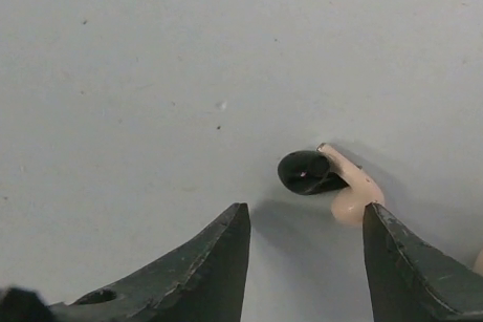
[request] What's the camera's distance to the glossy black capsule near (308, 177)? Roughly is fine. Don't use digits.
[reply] one hundred fifty-one millimetres
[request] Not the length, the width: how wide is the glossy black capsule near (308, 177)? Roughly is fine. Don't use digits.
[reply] nineteen millimetres
